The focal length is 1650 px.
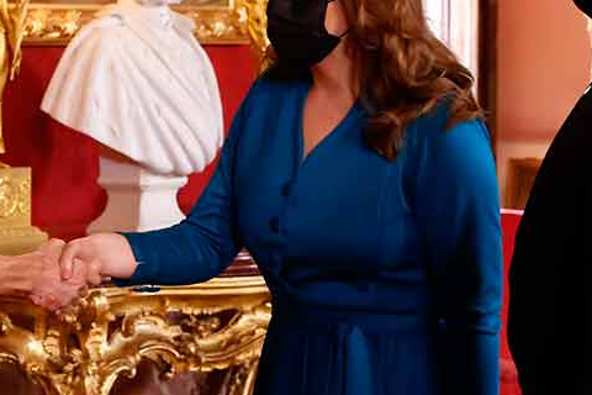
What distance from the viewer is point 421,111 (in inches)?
106

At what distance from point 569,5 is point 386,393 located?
4926 millimetres

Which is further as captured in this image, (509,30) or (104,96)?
(509,30)

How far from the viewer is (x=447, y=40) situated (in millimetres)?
7491

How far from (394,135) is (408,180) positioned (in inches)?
3.1

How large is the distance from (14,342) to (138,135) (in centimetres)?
67

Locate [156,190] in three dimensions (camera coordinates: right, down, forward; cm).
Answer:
(-39, -2, 458)

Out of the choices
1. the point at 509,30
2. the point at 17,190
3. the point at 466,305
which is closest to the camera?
the point at 466,305

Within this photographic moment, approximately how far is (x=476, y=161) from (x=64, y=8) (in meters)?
2.51

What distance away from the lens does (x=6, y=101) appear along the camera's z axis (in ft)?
16.2

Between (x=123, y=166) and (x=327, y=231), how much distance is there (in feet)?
6.34

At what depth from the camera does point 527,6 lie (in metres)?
7.53

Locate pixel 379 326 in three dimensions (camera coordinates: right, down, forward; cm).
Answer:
(13, 21, 270)

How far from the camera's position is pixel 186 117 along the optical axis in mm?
4540

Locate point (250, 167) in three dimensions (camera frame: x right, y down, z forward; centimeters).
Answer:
(-8, -5, 287)

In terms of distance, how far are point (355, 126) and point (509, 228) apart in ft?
11.0

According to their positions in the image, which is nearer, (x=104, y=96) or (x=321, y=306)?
(x=321, y=306)

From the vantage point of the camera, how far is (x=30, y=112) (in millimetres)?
4980

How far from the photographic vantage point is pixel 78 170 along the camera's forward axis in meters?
5.10

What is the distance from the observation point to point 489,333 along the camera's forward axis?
2.67 meters

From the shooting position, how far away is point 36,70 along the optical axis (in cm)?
497

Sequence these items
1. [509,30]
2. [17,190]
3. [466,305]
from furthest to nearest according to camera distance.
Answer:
[509,30]
[17,190]
[466,305]

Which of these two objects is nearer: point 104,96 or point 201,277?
point 201,277
